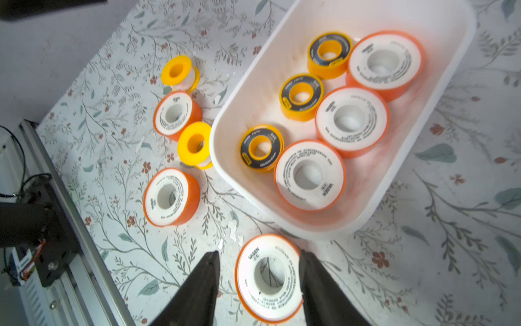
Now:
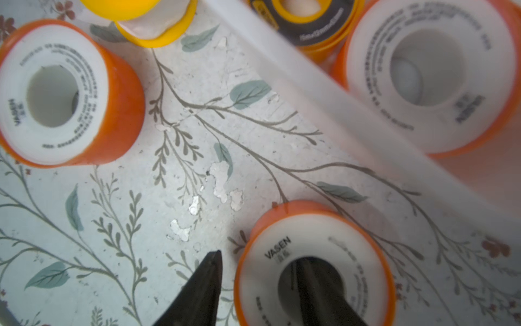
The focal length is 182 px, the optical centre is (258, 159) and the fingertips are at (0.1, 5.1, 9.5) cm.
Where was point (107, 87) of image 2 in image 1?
[187, 191]
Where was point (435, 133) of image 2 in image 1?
[314, 201]
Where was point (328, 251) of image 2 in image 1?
[276, 253]
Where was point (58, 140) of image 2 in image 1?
[167, 214]
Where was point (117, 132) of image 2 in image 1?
[189, 209]
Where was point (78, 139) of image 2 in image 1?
[174, 213]
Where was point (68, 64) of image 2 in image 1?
[173, 183]
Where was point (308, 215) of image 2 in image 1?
[266, 236]
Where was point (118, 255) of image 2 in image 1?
[183, 274]
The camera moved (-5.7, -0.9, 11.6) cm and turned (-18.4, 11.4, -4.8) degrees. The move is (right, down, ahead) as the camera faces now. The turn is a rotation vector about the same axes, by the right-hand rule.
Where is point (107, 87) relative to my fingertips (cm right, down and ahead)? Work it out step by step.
Same point in image 1: (187, 191)
Lens distortion: small, but non-square pixels can throw off triangulation
Depth: about 9.2 cm
Right of the camera: about -7.6 cm
Down from the camera: about -3.4 cm
From the fingertips = (right, down, depth) - fingertips = (-7.6, -3.4, 9.2) - (0.1, 5.1, 9.5) = (-7.7, -8.5, -0.3) cm
Between the fingers? no
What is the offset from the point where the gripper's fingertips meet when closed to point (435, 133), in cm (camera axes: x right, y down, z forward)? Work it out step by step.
Same point in image 1: (314, 201)
Lens distortion: small
With the camera's turn undone = (314, 201) rotated by (18.4, -11.4, 4.8) degrees = (274, 144)
Disparity in x = 274 - 435 = -161 px
Pixels from centre = 274 - 258 = 16 px
Depth = (focal length * move right - pixels from centre * move ahead) / disparity = (182 * (-5.7) - 16 * 11.6) / (-161) = (-1037.4 - 185.6) / (-161) = -1223 / (-161) = 7.6 cm
Right of the camera = (x - centre x) * depth / focal length = (435 - 258) * 7.6 / 182 = 7.4 cm
Down from the camera = (y - centre y) * depth / focal length = (133 - 159) * 7.6 / 182 = -1.1 cm
From the fingertips = (right, down, depth) - fingertips = (7.4, -1.1, 7.6) - (0.1, 5.1, 9.5) = (7.3, -6.2, -1.9) cm
Between the fingers? no
